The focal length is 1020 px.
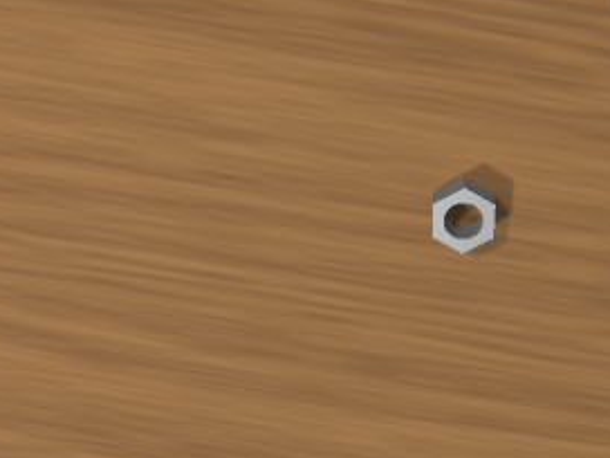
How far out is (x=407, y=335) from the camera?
23.1 cm

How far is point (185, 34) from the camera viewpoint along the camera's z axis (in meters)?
0.210

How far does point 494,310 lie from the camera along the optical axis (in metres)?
0.226

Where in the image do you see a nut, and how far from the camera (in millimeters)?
[472,232], 215 millimeters

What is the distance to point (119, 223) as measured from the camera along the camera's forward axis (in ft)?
0.749

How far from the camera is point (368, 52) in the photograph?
0.207 metres

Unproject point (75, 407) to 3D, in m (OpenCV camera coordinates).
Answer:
(-0.055, 0.043, 0.249)

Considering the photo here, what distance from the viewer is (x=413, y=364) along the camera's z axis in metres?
0.234

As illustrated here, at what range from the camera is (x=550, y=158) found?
0.692 ft

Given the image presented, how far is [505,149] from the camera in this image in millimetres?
211
